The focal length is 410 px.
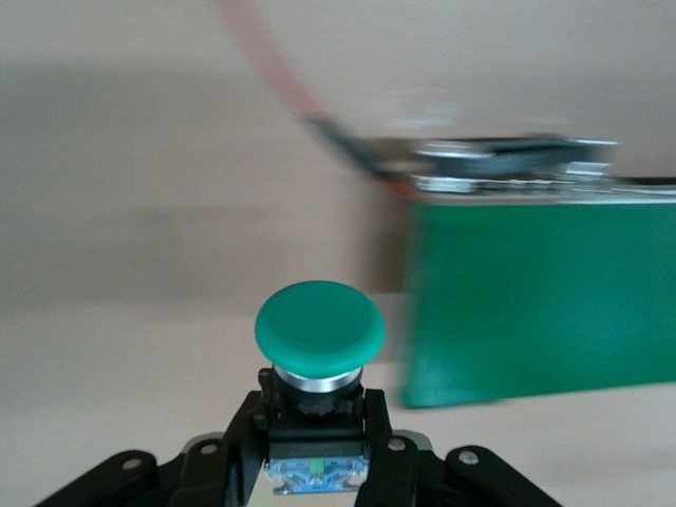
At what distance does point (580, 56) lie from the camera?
25.2 cm

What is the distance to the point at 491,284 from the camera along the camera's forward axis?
9.44 inches

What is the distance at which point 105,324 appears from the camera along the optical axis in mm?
290

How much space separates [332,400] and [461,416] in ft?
1.049

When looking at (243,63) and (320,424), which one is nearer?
(320,424)

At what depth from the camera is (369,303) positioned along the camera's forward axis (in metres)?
0.130

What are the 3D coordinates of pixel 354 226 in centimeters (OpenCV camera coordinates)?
(0.9, -2.2, 28.4)

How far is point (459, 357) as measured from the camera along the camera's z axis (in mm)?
264

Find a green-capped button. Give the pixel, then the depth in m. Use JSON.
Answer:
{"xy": [320, 333], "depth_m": 0.120}

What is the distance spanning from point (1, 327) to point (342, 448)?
0.903 ft

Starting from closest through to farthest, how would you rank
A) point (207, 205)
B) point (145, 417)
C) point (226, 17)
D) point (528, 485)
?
1. point (528, 485)
2. point (226, 17)
3. point (207, 205)
4. point (145, 417)

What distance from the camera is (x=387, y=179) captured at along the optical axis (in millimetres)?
270

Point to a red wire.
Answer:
(281, 69)

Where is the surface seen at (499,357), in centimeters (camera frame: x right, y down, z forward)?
(10.4, 6.5, 26.8)

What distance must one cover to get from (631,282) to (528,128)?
0.385 ft

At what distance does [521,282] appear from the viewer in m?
0.241

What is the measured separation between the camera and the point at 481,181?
0.213m

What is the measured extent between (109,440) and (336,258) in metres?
0.253

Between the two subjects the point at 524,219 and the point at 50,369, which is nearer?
the point at 524,219
